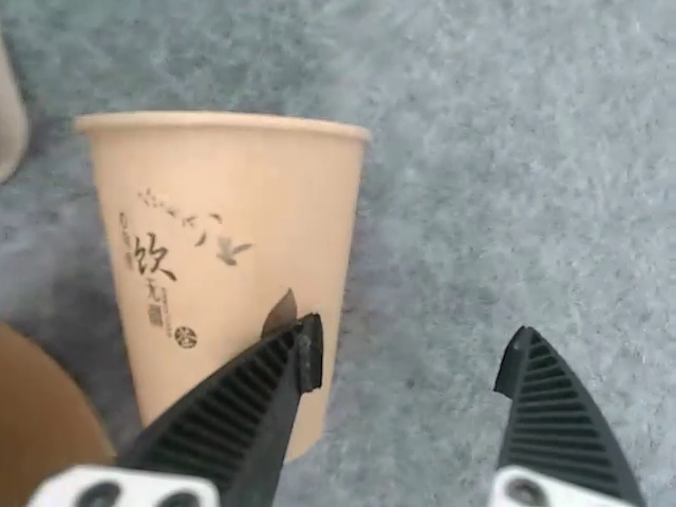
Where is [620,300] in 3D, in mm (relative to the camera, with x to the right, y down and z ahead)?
(132, 22, 232)

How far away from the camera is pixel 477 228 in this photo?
199 mm

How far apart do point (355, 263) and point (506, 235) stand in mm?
70

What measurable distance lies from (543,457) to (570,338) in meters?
0.153

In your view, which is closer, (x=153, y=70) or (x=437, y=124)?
(x=153, y=70)

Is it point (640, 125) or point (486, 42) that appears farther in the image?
point (640, 125)

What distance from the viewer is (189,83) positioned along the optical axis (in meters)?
0.156

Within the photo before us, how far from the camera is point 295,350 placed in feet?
0.374

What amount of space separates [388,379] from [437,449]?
0.129 ft

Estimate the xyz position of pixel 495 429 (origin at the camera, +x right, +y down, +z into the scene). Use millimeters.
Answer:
(64, 76, 208)

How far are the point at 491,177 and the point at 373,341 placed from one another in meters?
0.085

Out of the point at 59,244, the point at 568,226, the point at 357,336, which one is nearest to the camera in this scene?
the point at 59,244

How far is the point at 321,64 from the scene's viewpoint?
17.3 centimetres

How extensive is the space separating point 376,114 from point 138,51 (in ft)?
0.273

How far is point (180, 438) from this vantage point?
84 mm

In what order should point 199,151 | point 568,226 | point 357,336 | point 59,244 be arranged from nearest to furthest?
point 199,151, point 59,244, point 357,336, point 568,226

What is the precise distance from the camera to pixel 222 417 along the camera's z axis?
91 millimetres

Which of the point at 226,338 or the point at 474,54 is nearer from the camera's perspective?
the point at 226,338

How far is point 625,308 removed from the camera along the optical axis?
233 millimetres

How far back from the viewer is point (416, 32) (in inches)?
7.30

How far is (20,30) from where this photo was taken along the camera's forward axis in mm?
138

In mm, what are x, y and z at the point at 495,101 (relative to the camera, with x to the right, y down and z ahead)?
(62, -64, 199)
